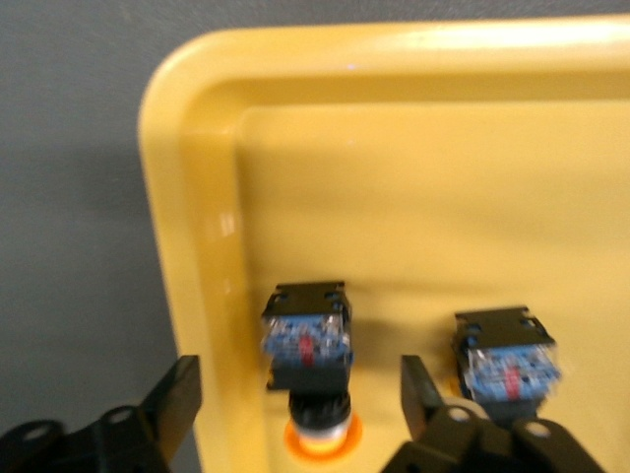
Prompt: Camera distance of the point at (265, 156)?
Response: ~15.6 centimetres.

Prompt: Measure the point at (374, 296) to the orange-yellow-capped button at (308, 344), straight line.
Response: ~4.1 centimetres.

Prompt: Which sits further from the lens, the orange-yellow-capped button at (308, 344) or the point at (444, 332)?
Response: The point at (444, 332).

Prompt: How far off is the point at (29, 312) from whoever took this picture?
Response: ~20.4 centimetres.

